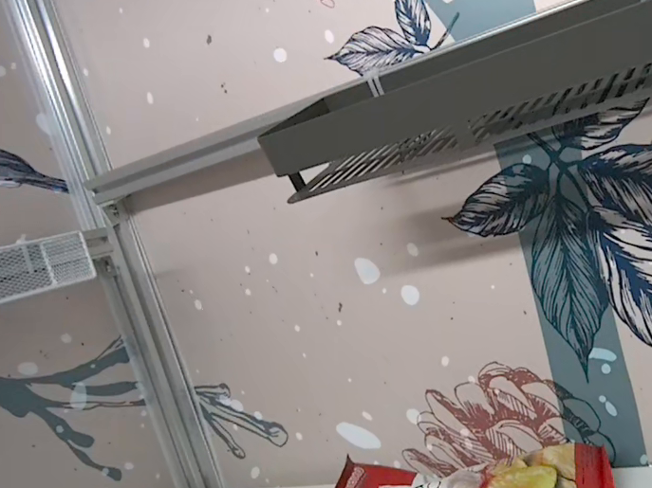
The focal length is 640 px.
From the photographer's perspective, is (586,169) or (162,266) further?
(162,266)

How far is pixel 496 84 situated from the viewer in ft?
1.505

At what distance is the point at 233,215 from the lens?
88.8 centimetres

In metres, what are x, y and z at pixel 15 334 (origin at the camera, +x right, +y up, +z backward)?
(-0.332, -0.099, -0.903)

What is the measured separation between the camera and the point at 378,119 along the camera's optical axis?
530 millimetres

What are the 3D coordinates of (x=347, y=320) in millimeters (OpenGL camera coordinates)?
(32, -88, -814)

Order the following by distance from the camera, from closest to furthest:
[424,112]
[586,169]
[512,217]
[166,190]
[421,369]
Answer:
1. [424,112]
2. [586,169]
3. [512,217]
4. [421,369]
5. [166,190]

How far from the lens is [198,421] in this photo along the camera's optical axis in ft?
3.278

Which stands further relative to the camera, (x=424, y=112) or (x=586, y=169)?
(x=586, y=169)

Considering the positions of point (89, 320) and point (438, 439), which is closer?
point (438, 439)

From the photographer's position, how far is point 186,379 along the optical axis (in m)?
0.999

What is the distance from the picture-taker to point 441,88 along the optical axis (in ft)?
1.597

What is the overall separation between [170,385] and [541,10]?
0.702 m

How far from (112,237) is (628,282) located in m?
0.679

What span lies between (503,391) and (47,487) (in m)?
0.543

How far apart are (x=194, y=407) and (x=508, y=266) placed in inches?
20.68

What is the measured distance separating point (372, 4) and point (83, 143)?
1.485 ft

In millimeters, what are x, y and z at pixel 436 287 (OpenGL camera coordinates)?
(125, -46, -728)

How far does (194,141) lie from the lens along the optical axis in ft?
2.728

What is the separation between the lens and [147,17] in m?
0.899

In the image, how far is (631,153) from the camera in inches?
22.01

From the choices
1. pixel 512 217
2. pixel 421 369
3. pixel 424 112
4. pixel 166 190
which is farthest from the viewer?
pixel 166 190

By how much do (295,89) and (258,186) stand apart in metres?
0.127
